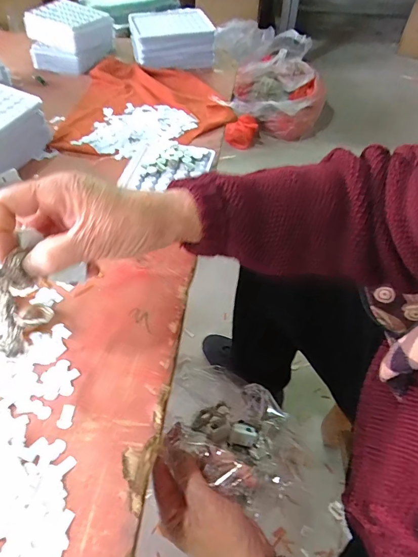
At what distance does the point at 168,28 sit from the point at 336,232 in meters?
0.576

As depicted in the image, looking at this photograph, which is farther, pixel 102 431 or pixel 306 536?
pixel 306 536

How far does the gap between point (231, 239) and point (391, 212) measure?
0.422ft

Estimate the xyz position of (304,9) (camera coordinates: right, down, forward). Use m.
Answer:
(0.548, -1.541, 2.121)

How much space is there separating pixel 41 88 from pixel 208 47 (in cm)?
28.9

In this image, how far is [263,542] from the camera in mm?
301

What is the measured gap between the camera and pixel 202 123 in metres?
0.546

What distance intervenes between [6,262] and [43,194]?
0.052m

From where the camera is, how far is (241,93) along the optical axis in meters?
1.409

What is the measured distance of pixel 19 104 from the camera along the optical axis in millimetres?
454

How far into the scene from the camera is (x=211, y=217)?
27.2 cm

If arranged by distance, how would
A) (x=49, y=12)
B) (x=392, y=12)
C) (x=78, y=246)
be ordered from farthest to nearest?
(x=392, y=12) > (x=49, y=12) > (x=78, y=246)

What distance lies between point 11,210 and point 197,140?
0.336 m

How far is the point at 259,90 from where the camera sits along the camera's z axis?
1387 millimetres

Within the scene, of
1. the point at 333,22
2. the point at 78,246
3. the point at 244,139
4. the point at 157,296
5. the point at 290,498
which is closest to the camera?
the point at 78,246

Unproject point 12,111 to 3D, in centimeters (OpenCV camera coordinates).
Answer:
(-23.6, -20.0, 44.6)

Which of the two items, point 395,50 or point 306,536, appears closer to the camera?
point 306,536

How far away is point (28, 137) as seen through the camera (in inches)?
18.32

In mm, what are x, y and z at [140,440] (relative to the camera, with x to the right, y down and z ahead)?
(-50, 119, 272)

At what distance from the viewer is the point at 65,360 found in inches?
12.23

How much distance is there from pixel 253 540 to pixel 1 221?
0.303 meters

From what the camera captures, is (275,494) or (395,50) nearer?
(275,494)

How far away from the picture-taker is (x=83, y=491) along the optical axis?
0.252 m
